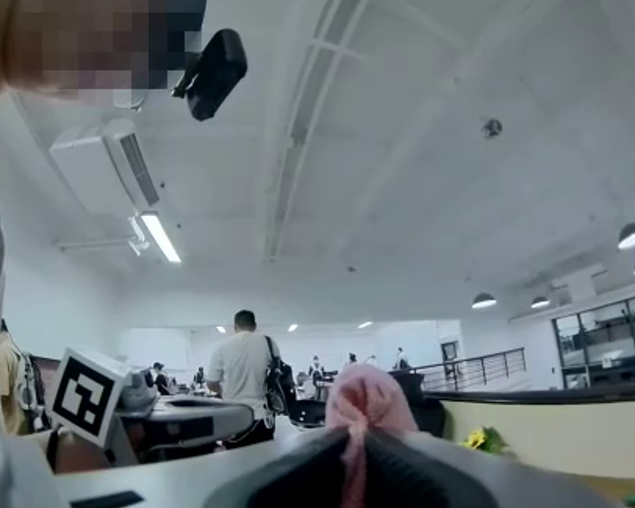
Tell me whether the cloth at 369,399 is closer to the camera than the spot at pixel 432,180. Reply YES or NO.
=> YES
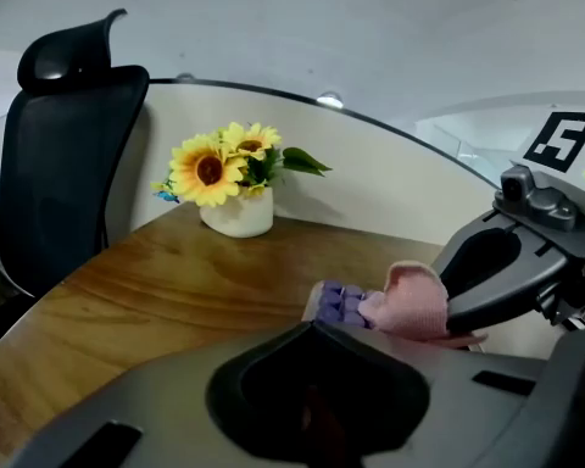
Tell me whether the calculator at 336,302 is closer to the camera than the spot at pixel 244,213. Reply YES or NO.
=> YES
